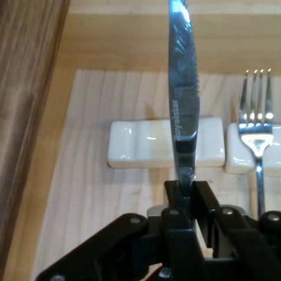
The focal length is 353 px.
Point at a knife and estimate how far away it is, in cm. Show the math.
Pixel: (182, 93)
Edge pixels: (169, 102), (199, 102)
Size in pixels = 199 − 169 = 30 px
Real size ≈ 1.3 cm
Depth = focal length × real size / size in pixels = 353 × 1.3 / 30 = 15.3 cm
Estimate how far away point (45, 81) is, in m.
0.267
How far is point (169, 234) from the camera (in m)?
0.115
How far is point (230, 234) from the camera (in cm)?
11.4
